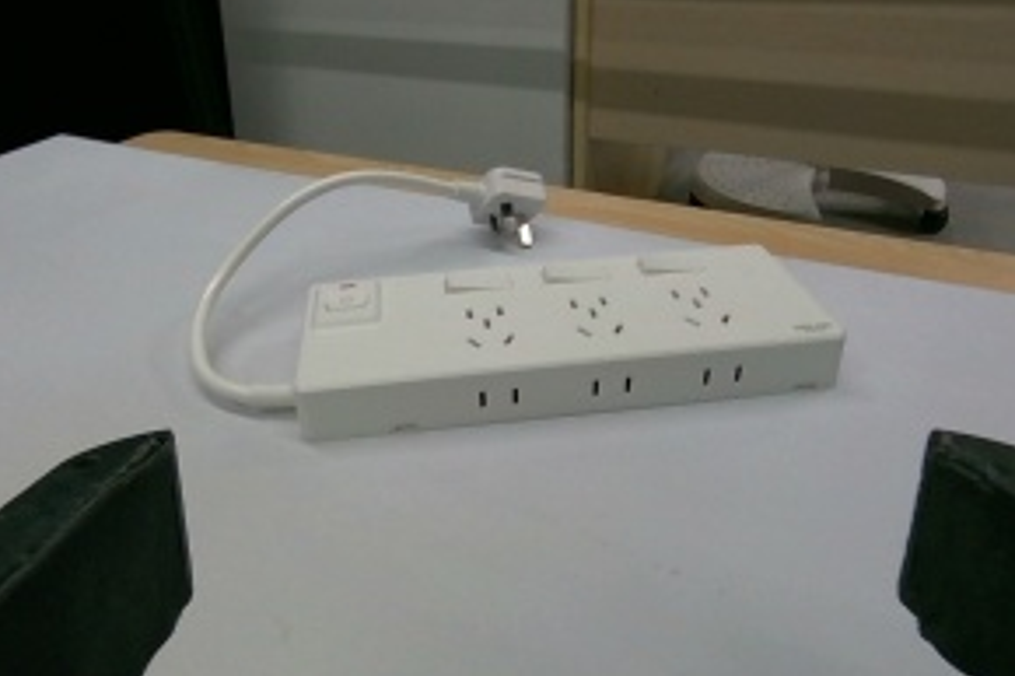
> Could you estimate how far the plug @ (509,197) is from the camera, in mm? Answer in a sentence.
The depth of the plug @ (509,197) is 411 millimeters.
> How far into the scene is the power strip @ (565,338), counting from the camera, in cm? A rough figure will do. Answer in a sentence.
Along the camera's viewing axis, the power strip @ (565,338) is 30 centimeters out.
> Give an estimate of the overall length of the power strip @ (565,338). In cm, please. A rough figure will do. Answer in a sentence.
At full length, the power strip @ (565,338) measures close to 21 centimeters.
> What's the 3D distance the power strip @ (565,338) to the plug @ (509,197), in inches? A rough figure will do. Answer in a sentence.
The estimated distance from the plug @ (509,197) to the power strip @ (565,338) is 6 inches.
